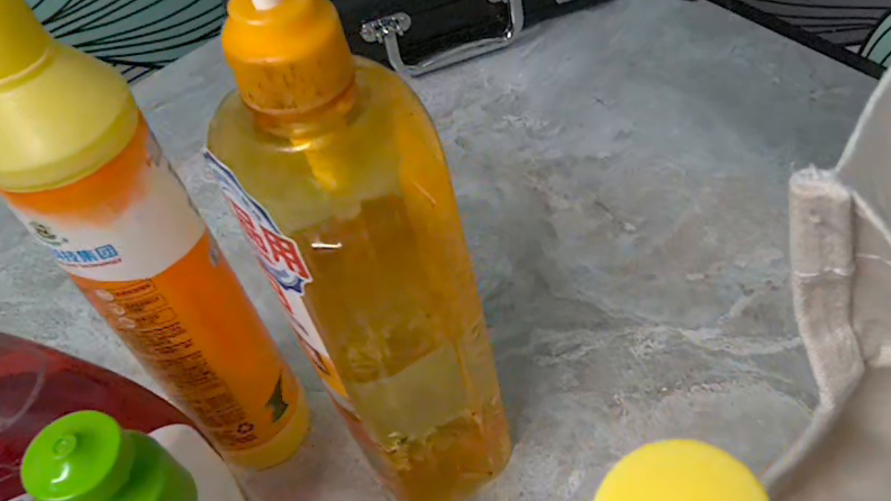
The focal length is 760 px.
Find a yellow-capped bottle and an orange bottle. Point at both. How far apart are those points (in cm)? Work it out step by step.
Yellow-capped bottle: pixel (327, 148), depth ≈ 23.4 cm
Orange bottle: pixel (57, 134), depth ≈ 23.7 cm
Gap in the image plane ≈ 8.6 cm
Depth gap = 23.7 − 23.4 = 0.3 cm
Total distance = √(gap in the image plane² + depth gap²) = √(8.6² + 0.3²) = 8.6 cm
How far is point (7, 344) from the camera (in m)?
0.24
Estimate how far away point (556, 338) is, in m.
0.44
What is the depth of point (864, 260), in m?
0.16
